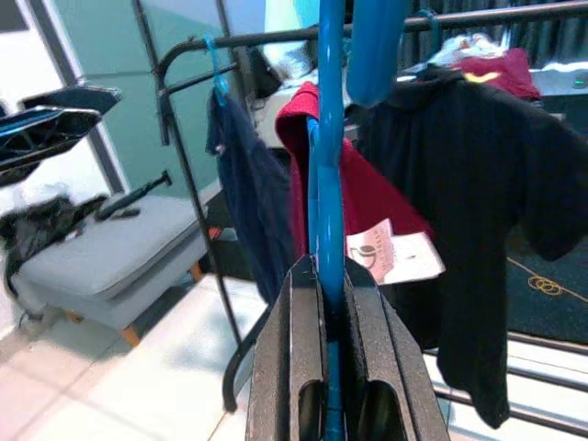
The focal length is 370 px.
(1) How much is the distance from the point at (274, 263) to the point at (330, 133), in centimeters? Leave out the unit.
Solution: 69.6
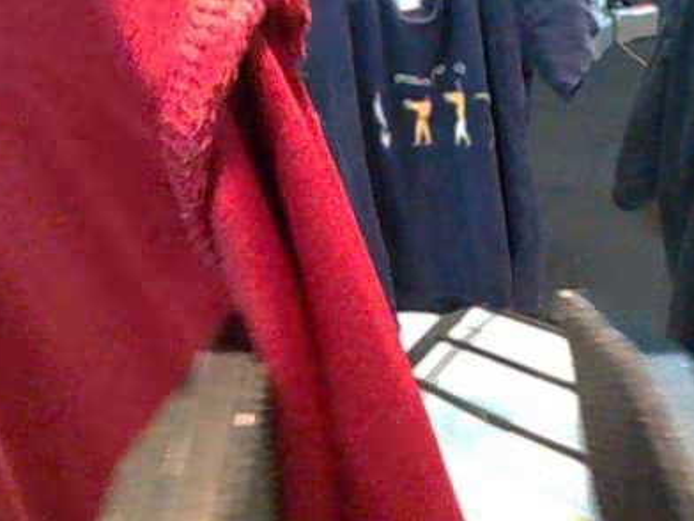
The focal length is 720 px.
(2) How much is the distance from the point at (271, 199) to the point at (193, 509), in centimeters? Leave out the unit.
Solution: 3.5
